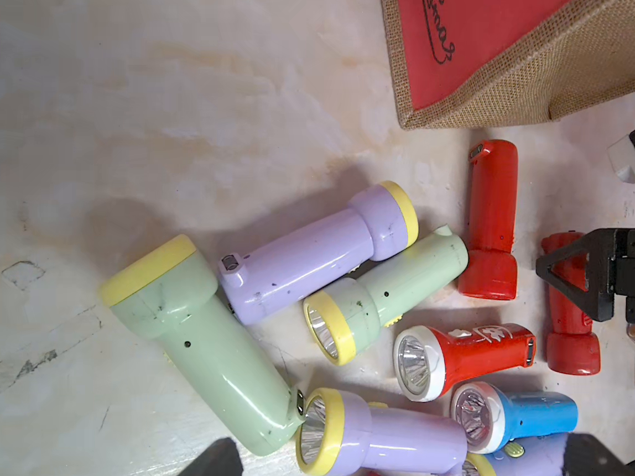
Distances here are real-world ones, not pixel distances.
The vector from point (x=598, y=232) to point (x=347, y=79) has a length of 216 mm.
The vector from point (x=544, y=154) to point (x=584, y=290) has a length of 135 mm.
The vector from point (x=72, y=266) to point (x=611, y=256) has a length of 337 mm.
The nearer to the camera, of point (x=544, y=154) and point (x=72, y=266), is point (x=72, y=266).
